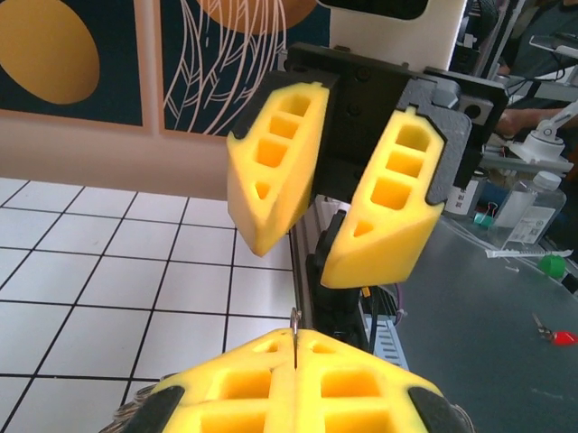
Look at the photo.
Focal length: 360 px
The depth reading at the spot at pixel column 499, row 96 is 139 mm.
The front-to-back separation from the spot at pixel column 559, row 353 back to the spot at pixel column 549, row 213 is 167 mm.
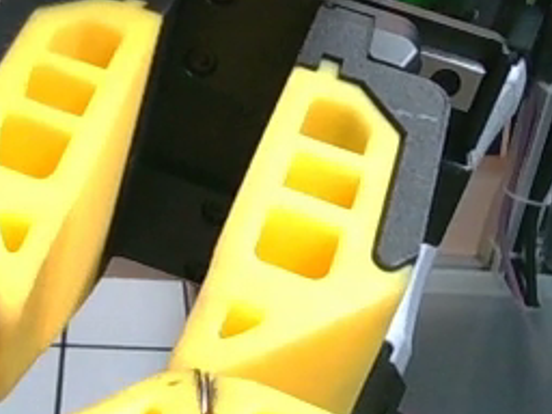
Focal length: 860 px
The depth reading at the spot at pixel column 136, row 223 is 179 mm.
